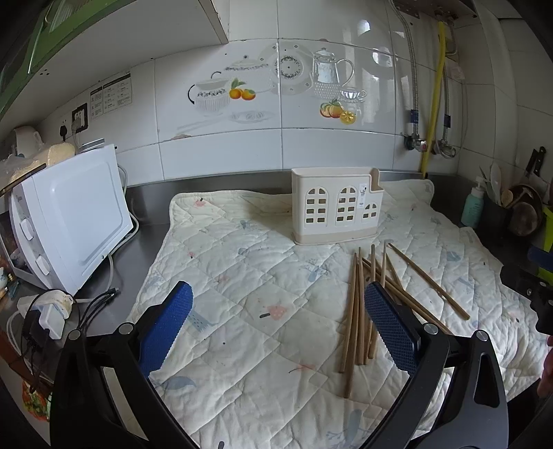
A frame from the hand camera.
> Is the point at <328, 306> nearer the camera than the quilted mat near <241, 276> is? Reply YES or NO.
YES.
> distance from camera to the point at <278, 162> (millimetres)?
About 536 millimetres.
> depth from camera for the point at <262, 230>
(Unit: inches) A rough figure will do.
About 19 inches.
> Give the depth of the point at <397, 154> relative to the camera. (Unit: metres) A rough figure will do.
About 0.54 metres.
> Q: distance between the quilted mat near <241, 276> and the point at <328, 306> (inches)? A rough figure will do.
About 6 inches.
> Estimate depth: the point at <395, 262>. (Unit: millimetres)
About 354 millimetres.
